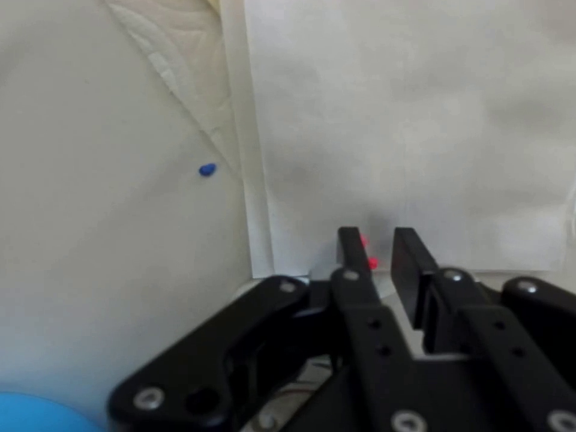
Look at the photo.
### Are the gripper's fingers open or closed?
Slightly open

### Find the depth of the point at column 419, row 132. (Unit: inches) A rough figure will do.
roughly 6 inches

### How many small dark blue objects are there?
There is one small dark blue object.

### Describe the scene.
A black gripper reaches in from the bottom over a pale surface with white, paper-like sheets on it. A small dark blue object lies to the left of the sheets, and something small and pinkish-red shows by the gripper's fingers. Part of a bright blue rounded object is visible in the bottom left corner.

### Say whether pixel column 104, row 175 sits closer to the lens than pixel column 512, row 369 does.
nope

